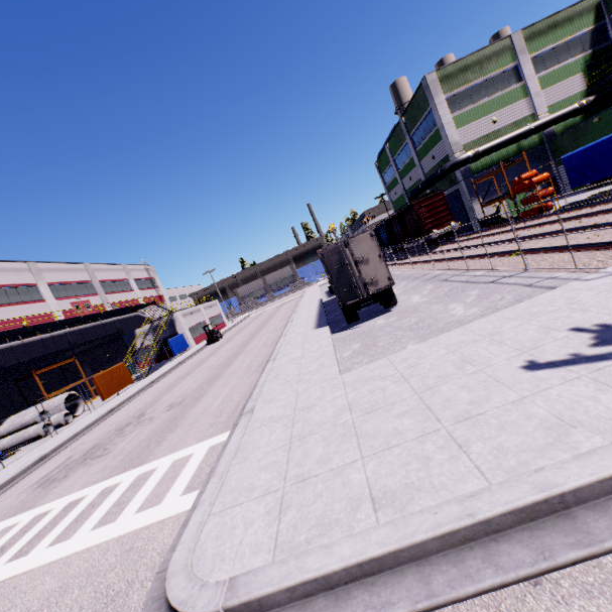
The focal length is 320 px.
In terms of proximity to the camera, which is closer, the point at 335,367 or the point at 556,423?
the point at 556,423

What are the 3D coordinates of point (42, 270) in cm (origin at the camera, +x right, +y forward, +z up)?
(-2751, 3329, 367)

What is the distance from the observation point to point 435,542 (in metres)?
3.09

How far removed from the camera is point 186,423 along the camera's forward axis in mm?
10883

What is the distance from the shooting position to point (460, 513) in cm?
318

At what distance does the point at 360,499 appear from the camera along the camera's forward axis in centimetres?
392

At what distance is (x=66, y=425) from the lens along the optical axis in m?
21.4

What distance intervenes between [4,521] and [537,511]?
13078 mm

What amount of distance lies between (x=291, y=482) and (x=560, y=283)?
28.5 ft

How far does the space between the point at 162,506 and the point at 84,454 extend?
9037 mm

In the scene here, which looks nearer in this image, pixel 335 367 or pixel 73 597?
pixel 73 597

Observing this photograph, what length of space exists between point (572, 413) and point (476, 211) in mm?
31849

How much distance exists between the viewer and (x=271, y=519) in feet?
13.8

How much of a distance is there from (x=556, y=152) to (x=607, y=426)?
36.3 meters

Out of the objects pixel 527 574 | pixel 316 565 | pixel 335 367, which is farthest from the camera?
pixel 335 367

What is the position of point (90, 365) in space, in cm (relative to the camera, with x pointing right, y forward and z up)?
(-2314, 3412, -640)

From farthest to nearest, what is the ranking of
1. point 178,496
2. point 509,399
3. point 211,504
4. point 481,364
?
point 178,496
point 481,364
point 211,504
point 509,399

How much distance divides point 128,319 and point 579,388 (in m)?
48.5

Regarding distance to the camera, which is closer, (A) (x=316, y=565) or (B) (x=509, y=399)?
(A) (x=316, y=565)

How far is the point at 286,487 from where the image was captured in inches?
187

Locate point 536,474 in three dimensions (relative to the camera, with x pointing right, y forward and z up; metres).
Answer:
(2.31, 3.25, -1.69)

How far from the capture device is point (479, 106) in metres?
30.2

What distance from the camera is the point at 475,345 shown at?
6.81m
